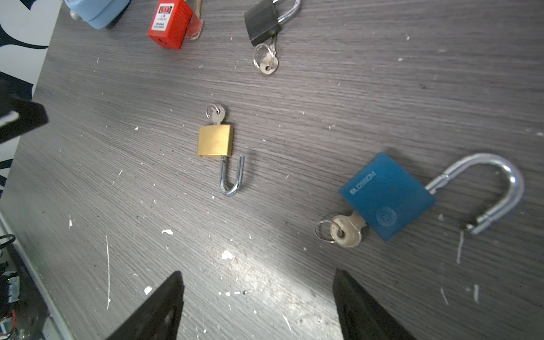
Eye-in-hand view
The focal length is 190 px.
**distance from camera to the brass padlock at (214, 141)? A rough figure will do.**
18 centimetres.

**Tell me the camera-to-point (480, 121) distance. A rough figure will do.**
11 centimetres.

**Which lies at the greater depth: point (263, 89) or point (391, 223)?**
Point (263, 89).

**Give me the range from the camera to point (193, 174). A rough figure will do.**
19 centimetres.

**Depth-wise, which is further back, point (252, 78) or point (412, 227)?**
Point (252, 78).

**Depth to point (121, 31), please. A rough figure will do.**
29 centimetres.

